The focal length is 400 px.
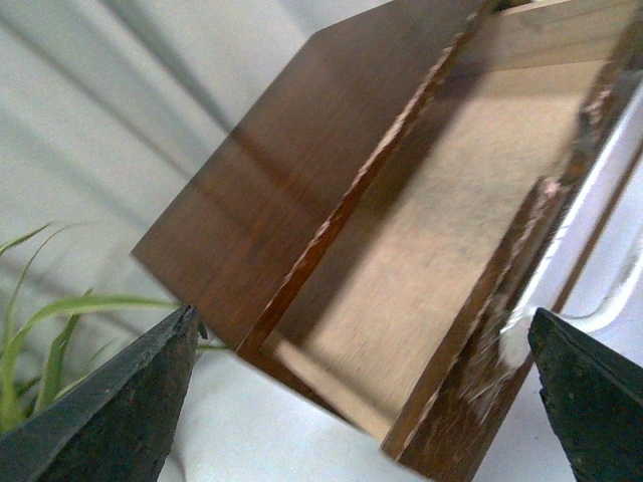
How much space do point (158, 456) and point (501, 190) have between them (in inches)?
10.27

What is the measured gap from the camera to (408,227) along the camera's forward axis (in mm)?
304

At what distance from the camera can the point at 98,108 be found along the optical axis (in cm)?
45.2

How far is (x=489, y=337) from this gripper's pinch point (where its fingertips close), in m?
0.089

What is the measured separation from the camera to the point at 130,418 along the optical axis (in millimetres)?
71

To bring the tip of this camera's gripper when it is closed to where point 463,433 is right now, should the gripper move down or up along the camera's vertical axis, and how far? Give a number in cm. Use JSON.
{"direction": "down", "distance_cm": 6.2}

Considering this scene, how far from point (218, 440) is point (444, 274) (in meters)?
0.358

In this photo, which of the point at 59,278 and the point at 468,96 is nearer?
the point at 468,96

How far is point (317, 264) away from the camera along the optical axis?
0.763 feet

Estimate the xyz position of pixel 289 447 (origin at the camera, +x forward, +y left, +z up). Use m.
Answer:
(0.406, 0.032, -0.204)

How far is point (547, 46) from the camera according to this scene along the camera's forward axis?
0.972 ft

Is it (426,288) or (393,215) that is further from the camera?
(393,215)

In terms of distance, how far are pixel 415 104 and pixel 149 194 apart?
364mm

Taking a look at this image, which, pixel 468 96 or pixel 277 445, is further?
pixel 277 445

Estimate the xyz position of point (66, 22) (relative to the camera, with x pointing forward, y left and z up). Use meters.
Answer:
(0.420, 0.269, 0.237)

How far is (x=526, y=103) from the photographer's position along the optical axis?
30.6cm

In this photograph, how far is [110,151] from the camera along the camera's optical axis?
46.5 cm

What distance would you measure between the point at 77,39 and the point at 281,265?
0.391 m

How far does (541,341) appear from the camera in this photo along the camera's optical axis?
0.093 m

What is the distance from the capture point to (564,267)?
184 mm

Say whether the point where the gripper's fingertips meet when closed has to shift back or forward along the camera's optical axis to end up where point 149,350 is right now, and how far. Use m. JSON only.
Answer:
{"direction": "back", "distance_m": 0.023}

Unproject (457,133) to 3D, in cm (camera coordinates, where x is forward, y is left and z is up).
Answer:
(33.5, -11.4, 9.5)

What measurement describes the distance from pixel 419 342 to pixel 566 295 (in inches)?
3.35

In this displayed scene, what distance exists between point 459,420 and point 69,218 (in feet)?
1.525

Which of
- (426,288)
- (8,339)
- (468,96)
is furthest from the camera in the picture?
(8,339)

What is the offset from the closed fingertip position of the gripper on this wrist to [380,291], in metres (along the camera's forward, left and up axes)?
(0.182, -0.031, -0.013)

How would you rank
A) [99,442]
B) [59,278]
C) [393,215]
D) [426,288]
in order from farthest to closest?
[59,278]
[393,215]
[426,288]
[99,442]
